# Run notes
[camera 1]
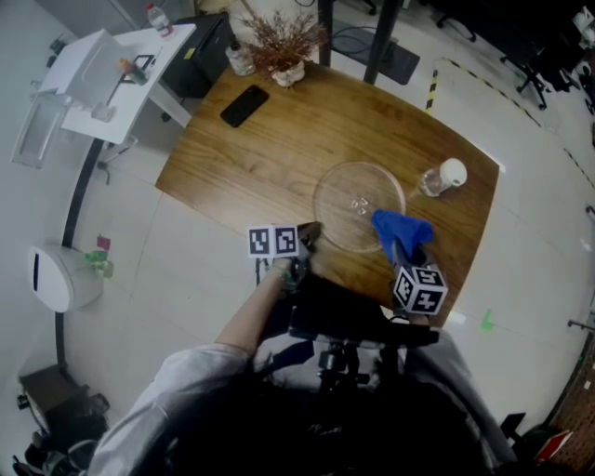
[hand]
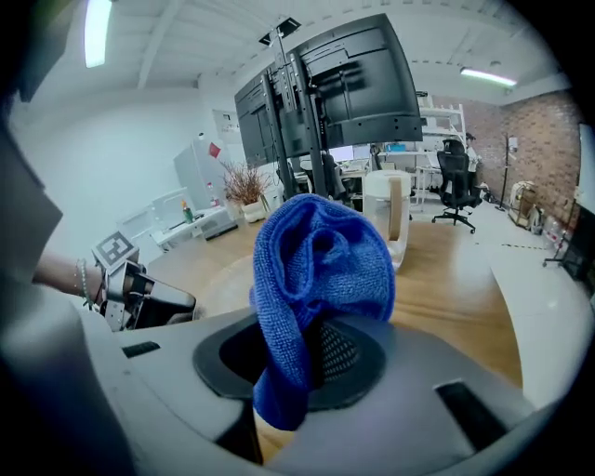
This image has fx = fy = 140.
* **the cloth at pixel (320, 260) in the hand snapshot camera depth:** 9 cm
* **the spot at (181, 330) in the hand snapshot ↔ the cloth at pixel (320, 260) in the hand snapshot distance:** 9 cm
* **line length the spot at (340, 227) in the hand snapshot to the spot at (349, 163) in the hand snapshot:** 267 cm
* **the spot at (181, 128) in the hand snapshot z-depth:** 132 cm
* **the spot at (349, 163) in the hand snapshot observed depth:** 223 cm
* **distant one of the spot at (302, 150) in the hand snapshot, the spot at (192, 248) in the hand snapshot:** the spot at (302, 150) in the hand snapshot
